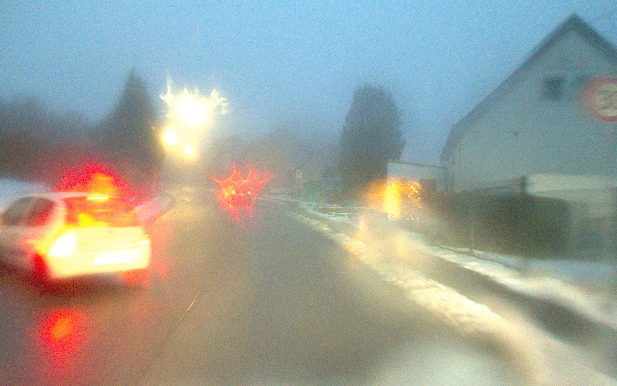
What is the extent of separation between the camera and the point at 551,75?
23.0 metres

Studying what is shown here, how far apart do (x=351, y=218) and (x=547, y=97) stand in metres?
10.5

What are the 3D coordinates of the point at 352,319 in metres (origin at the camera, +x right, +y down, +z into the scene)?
(0.55, 1.50, 6.72)

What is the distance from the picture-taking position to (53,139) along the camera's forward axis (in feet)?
71.9

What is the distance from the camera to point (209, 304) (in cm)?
737

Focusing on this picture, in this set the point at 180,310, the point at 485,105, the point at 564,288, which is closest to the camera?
the point at 180,310

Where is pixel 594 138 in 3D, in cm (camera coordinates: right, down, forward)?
(1197, -215, 2251)

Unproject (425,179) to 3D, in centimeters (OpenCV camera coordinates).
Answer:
(727, -79, 3355)

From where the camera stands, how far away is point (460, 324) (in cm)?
667

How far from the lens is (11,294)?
26.7 feet

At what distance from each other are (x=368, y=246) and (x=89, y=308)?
817cm

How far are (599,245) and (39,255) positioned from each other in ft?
52.5

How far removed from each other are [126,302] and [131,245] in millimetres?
821

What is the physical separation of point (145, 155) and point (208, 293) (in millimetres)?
43521

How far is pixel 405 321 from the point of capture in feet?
22.2

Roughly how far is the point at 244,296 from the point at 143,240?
1761 mm

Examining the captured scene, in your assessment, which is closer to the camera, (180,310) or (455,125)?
(180,310)

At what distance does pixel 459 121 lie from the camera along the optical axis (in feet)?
76.2

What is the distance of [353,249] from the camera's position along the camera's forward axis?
1407 cm

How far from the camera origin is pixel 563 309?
7.29 metres

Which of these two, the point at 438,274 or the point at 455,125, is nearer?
the point at 438,274

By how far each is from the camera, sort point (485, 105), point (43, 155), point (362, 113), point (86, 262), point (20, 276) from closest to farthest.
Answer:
point (86, 262) < point (20, 276) < point (43, 155) < point (485, 105) < point (362, 113)
